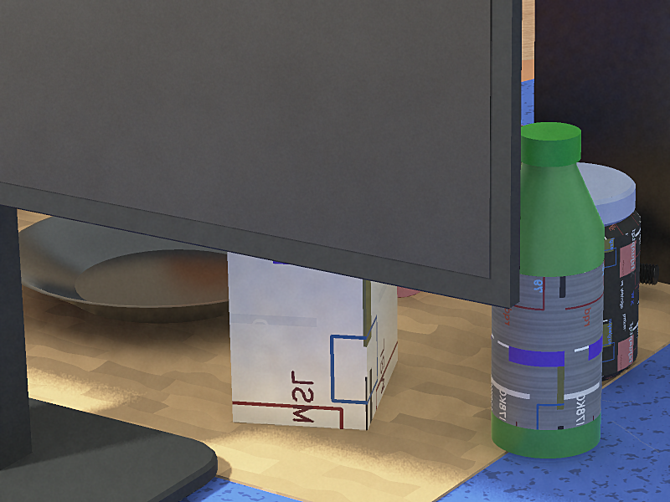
the depth at pixel (280, 61)?
1. 525 mm
2. 1023 mm
3. 1995 mm
Answer:
2
Tell me how far into the scene pixel (557, 224) sits, measured from the camera.
1. 812 mm
2. 1187 mm
3. 380 mm
4. 555 mm
Answer:
2
Give me the depth of pixel (363, 157).
1. 1015 mm
2. 621 mm
Answer:
1
Check whether the distance from the camera to the bottle at (551, 308) is below 800 mm.
1. No
2. Yes
Answer:
1
Give me the depth of pixel (527, 439).
1. 7523 mm
2. 1222 mm
3. 2239 mm
4. 4104 mm
Answer:
2
